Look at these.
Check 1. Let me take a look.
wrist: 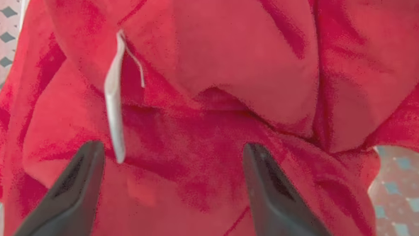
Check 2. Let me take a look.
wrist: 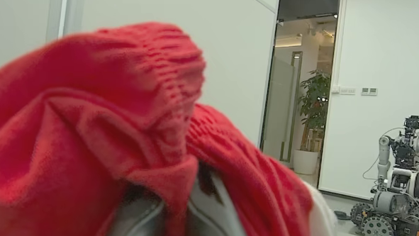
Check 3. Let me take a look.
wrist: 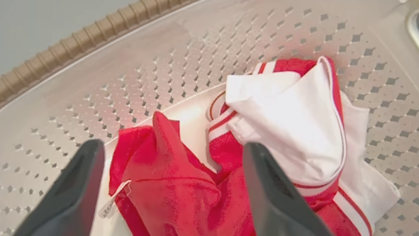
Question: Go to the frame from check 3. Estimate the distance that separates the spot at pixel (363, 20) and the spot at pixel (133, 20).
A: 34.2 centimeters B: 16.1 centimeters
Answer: B

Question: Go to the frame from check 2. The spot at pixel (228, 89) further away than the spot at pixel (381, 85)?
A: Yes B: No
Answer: B

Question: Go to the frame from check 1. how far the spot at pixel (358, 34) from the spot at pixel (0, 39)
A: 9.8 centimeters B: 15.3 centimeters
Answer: B

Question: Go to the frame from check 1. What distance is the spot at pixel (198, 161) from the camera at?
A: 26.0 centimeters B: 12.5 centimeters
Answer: B

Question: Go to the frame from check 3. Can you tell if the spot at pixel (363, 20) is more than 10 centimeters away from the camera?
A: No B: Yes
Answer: B

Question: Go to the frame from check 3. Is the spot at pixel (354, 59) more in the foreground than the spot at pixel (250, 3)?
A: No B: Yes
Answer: A

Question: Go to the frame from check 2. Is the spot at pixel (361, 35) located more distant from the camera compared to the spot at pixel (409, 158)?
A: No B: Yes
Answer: B

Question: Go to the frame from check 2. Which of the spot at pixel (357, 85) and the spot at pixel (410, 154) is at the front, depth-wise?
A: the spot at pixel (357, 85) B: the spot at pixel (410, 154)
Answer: B

